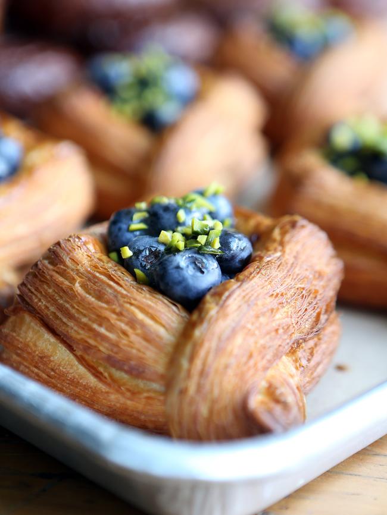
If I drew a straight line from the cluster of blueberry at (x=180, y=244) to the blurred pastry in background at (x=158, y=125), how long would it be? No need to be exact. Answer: 15 centimetres
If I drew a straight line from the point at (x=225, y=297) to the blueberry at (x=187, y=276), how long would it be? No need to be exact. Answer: 1 centimetre
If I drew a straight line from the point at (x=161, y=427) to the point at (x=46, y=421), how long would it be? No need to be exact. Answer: 3 centimetres
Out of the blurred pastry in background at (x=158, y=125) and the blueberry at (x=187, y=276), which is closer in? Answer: The blueberry
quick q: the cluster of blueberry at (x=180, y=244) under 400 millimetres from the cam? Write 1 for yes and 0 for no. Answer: 1
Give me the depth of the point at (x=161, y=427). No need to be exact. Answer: 24 centimetres
